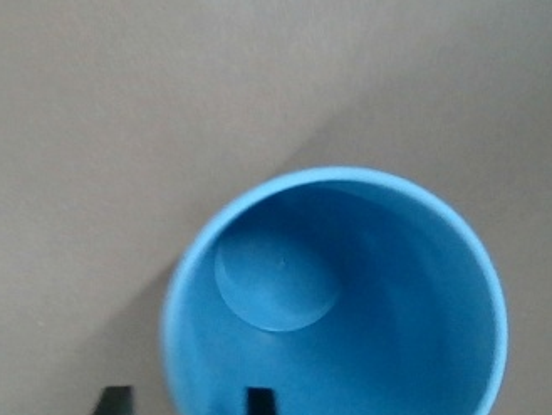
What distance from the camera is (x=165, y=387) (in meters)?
0.250

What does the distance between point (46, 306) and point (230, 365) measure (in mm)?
77

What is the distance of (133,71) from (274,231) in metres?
0.079

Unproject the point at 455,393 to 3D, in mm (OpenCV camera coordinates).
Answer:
(47, 49, 174)

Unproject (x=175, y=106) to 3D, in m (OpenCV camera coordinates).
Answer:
(-0.038, -0.037, 0.240)

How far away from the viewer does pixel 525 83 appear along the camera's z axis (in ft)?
0.856

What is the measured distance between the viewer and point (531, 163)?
264mm

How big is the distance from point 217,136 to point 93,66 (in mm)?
52

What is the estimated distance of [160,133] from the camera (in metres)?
0.240

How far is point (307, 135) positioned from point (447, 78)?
0.059m

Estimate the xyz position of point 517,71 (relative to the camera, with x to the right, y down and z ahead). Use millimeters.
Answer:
(93, -53, 260)

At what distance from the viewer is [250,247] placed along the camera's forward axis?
0.811 ft

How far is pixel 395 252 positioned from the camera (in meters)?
0.210

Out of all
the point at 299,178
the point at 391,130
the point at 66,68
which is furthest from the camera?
the point at 391,130

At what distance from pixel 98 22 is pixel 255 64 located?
0.196ft

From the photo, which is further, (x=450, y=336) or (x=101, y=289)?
(x=101, y=289)

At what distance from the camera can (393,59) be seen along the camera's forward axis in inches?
9.90

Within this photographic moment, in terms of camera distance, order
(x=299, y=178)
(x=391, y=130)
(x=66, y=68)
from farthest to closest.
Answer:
(x=391, y=130) > (x=66, y=68) > (x=299, y=178)

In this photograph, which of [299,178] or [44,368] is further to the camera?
[44,368]

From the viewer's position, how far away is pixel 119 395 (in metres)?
0.156

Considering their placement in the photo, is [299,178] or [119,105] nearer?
[299,178]

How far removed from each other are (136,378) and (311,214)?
3.61 inches

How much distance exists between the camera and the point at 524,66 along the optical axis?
10.24 inches
